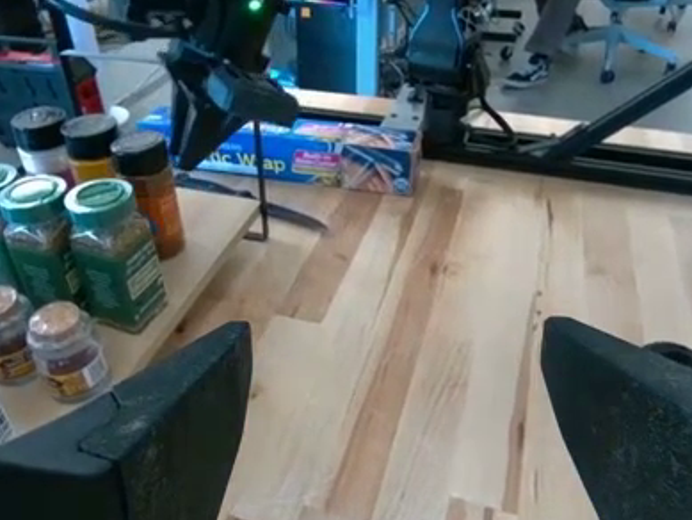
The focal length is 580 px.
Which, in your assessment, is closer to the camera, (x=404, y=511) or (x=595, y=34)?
(x=404, y=511)

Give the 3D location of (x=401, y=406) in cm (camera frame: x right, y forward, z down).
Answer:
(4.1, 43.3, 10.9)

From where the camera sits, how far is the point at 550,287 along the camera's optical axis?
0.55m

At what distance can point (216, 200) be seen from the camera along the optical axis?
0.58 meters

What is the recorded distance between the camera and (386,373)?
1.512ft

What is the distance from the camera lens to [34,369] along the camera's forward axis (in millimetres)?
386

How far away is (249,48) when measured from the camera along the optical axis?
0.41 metres

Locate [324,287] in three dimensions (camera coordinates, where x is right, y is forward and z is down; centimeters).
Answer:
(-2.0, 54.5, 2.6)

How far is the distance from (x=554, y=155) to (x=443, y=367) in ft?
1.27

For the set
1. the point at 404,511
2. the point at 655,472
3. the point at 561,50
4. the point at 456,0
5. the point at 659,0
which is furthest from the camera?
the point at 561,50

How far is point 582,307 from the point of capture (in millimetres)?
525

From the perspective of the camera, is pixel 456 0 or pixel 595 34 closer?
pixel 456 0

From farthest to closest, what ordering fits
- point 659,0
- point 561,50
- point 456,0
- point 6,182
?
point 561,50 > point 659,0 > point 456,0 > point 6,182

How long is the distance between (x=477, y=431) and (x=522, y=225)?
287 millimetres

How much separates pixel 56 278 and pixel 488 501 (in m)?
0.33

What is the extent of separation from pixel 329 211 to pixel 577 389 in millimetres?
569

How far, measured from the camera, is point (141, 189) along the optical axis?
0.46 meters

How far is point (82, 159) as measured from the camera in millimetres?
452

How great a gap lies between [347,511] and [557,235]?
0.38 m

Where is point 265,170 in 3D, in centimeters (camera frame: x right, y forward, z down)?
(-9.9, 71.2, -11.1)

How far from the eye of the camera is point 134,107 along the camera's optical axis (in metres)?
3.16

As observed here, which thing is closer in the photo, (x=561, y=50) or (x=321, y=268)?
(x=321, y=268)

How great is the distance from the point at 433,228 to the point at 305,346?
21.8 centimetres
